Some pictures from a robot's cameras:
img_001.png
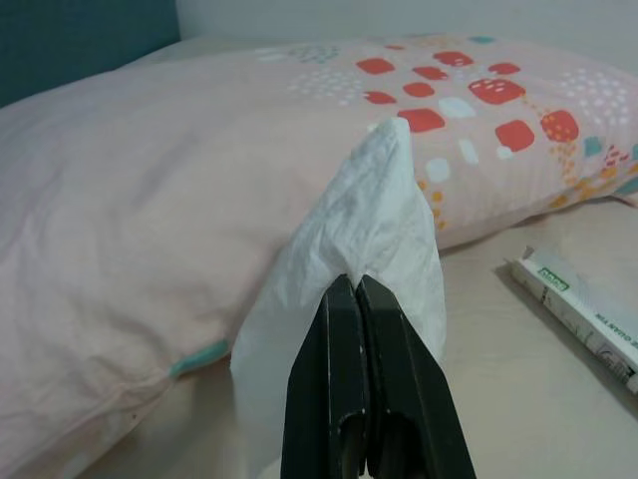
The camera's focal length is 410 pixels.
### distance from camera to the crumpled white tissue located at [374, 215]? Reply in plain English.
I'd say 11.7 centimeters.

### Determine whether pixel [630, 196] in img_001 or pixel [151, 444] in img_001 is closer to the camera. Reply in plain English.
Pretty sure it's pixel [151, 444] in img_001.

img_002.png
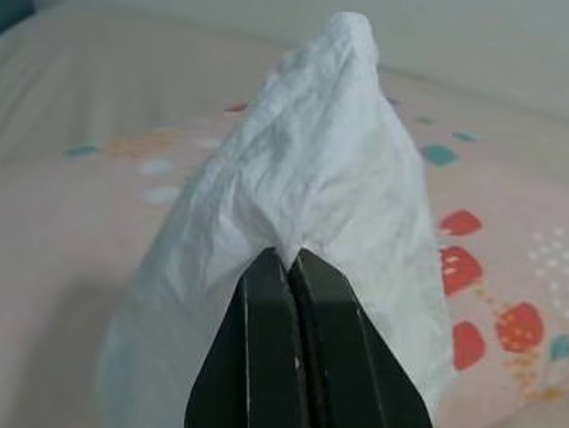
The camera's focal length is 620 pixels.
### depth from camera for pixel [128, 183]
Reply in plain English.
About 42.1 centimeters.

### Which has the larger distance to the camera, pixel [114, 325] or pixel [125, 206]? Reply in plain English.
Pixel [125, 206] is the farther one.

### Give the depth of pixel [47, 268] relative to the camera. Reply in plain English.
The camera is 35.9 centimeters from pixel [47, 268].

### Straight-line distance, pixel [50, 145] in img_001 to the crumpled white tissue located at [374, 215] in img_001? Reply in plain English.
approx 22.0 centimeters

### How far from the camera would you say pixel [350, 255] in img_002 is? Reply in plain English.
I'd say 12.5 centimeters.

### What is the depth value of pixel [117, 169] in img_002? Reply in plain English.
Depth: 43.3 centimeters.

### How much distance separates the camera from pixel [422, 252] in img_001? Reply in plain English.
Close to 13.4 centimeters.

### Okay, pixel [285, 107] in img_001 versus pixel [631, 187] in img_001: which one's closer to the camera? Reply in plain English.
pixel [285, 107] in img_001

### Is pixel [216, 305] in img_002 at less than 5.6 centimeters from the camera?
no

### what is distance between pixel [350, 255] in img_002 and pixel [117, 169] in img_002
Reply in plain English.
33.8 centimeters

